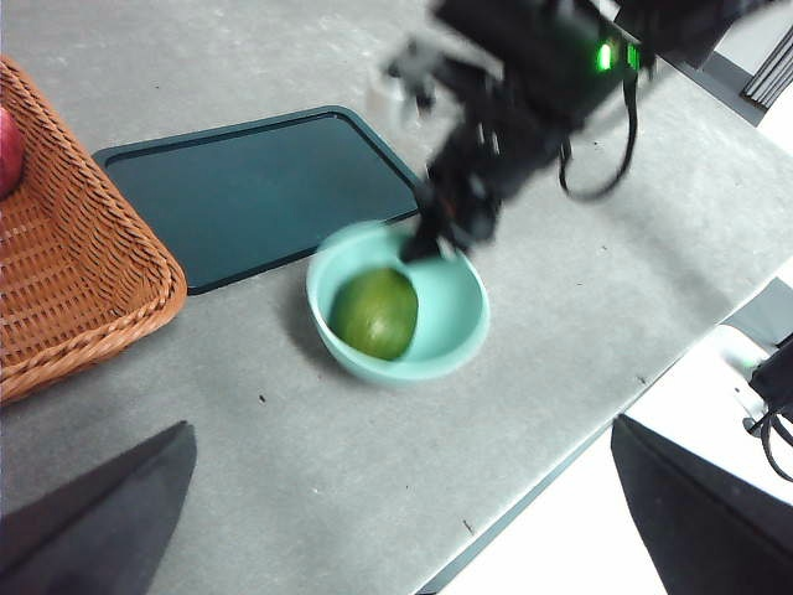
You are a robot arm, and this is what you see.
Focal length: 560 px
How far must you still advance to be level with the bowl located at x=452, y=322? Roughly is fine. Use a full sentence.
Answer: Measured along the approach axis, the fingertips are short of the bowl by 11 inches.
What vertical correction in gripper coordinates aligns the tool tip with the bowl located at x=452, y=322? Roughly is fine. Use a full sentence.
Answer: The TCP, moving up or down in the tool frame to center on the bowl located at x=452, y=322, needs to go 4 inches down.
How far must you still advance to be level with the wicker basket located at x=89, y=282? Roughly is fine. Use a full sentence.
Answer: Measured along the approach axis, the fingertips are short of the wicker basket by 10 inches.
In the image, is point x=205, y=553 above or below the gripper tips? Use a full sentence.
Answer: Point x=205, y=553 appears below the gripper tips in the image.
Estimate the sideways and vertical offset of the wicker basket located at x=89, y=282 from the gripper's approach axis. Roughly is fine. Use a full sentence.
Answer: The alignment correction needed for the wicker basket located at x=89, y=282 in the gripper's own frame is 9 inches to the left and 2 inches down.
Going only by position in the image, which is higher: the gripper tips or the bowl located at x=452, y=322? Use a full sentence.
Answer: In the image, the bowl located at x=452, y=322 appears higher than the gripper tips.
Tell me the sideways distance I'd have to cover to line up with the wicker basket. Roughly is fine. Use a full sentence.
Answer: Relative to the jaws, the side-to-side position of the wicker basket is 9 inches to the left.
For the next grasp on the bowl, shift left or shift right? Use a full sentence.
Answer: With the gripper as reference, the bowl sits to the right.
